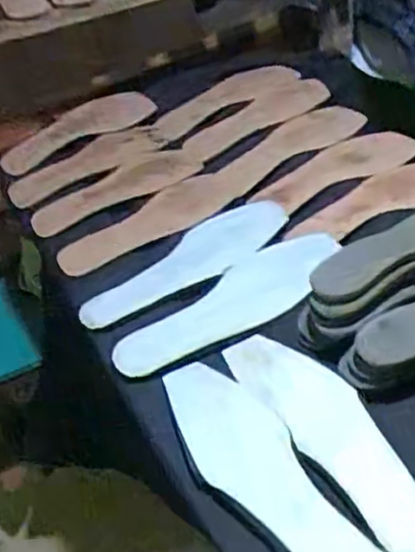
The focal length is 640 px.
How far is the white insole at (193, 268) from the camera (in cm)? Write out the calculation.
Edges: (89, 329), (278, 204)
Physical size ~ 25.9 cm
Size in the image = sqrt((278 - 89)**2 + (329 - 204)**2) = 227 px
Distance from the camera = focal length * physical size / size in the image = 640 * 25.9 / 227 = 73.0 cm
